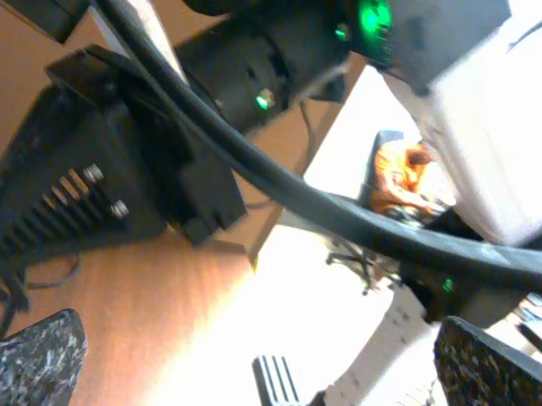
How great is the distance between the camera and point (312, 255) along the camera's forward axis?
113.89 inches

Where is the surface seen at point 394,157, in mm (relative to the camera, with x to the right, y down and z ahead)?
(886, -327, 2634)

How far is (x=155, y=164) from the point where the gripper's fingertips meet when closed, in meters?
0.088

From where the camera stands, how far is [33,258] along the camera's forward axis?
15.2cm

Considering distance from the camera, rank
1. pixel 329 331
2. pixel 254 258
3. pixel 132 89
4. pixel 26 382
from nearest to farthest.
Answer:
1. pixel 26 382
2. pixel 132 89
3. pixel 254 258
4. pixel 329 331

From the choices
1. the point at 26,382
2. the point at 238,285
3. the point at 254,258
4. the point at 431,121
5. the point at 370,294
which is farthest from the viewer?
the point at 370,294

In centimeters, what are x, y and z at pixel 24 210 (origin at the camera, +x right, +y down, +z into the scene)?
(-9.5, 0.3, 13.9)

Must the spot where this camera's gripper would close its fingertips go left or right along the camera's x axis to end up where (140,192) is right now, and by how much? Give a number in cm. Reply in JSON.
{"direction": "left", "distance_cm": 5.2}

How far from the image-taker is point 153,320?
65.0cm

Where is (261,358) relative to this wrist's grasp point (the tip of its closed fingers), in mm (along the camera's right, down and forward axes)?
(-15, 246, 562)

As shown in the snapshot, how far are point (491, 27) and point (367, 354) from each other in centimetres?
33.5

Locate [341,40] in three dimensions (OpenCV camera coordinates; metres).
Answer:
(0.037, -0.084, 0.190)

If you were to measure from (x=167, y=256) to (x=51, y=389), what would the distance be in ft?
2.481

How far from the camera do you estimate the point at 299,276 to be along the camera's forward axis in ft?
8.458

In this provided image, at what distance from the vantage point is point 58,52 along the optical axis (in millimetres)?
641

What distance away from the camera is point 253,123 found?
0.176 m

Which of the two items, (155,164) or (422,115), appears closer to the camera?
(155,164)

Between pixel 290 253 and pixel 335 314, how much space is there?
2.011 feet

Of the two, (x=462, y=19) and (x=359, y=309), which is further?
(x=359, y=309)

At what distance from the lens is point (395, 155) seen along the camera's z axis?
2.626 metres

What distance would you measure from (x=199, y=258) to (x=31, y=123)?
0.731 metres

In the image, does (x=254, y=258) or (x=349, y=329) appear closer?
(x=254, y=258)

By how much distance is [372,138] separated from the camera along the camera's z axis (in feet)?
8.852

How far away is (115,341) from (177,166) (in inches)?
21.60

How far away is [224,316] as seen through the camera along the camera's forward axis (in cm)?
72.9

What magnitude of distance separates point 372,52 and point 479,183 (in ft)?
0.456

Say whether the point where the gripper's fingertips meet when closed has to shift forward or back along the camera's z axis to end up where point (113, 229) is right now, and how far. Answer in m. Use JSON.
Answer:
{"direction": "forward", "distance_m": 0.062}
